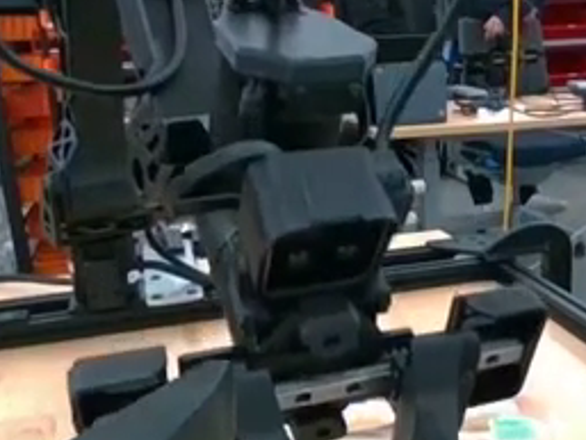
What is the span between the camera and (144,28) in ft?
1.32

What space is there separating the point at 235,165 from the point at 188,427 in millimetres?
228

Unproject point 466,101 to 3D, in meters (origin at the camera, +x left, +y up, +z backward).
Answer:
(-0.604, 0.407, -2.550)

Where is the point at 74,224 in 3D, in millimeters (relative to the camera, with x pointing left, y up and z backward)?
(176, -5, -616)

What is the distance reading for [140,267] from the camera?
69.2 centimetres

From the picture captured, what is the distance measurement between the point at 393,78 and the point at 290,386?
206.8 centimetres

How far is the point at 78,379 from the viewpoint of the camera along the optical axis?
24.6cm

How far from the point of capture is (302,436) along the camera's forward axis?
0.29 metres

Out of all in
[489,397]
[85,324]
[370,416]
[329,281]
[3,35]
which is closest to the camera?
[329,281]

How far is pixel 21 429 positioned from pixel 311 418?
288 mm

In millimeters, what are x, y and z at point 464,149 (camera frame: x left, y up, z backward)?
(-667, 270, -2846)

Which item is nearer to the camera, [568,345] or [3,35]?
[568,345]

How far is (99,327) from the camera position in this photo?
64.3 cm

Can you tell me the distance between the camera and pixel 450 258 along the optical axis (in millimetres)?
741

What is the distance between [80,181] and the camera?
0.59m

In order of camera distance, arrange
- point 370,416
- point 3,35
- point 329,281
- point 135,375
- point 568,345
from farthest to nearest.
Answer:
1. point 3,35
2. point 568,345
3. point 370,416
4. point 329,281
5. point 135,375

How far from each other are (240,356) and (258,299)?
2.2cm

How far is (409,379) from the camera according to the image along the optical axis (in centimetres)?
26.8

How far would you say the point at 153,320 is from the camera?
655 millimetres

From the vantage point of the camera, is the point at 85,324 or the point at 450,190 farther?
the point at 450,190

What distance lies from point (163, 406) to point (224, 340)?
54.0cm

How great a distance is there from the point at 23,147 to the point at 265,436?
8.467 ft
